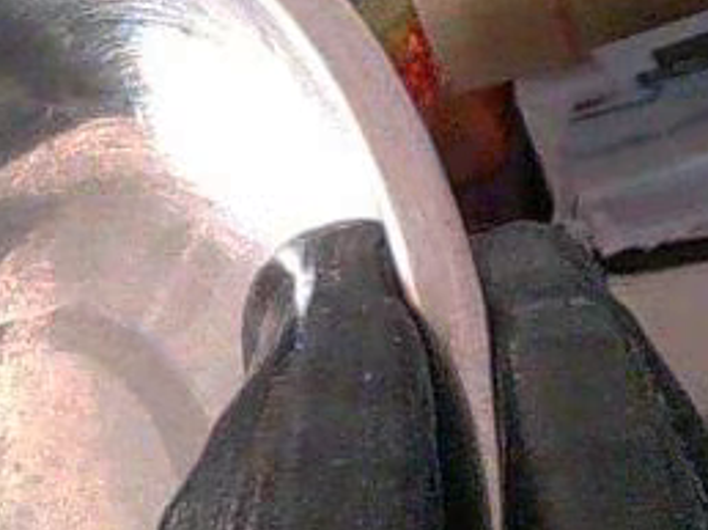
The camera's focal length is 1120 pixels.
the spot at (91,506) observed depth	0.140 m
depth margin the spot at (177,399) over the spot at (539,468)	0.068 m
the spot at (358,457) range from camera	0.066 m
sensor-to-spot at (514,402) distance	0.073 m
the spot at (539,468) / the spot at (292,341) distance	0.019 m
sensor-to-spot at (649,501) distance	0.064 m
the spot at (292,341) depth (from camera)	0.077 m
